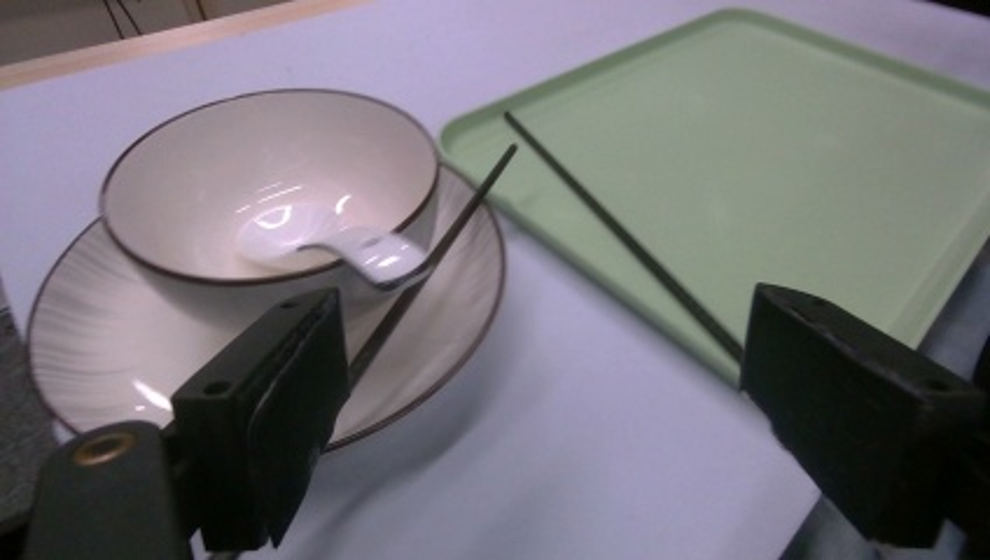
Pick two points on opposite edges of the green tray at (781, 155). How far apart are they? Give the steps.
Real size ≈ 27.4 cm
Opposite edges: (612, 57), (944, 299)
Size in the image = √((944 − 612)² + (299 − 57)²) = 411 px
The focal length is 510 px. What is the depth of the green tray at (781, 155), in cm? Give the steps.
Depth = focal length × real size / size in the image = 510 × 27.4 / 411 = 34.0 cm
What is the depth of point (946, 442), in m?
0.060
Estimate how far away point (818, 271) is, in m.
0.262
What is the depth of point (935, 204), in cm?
30.5
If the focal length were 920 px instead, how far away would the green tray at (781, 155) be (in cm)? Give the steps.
Depth = focal length × real size / size in the image = 920 × 27.4 / 411 = 61.3 cm
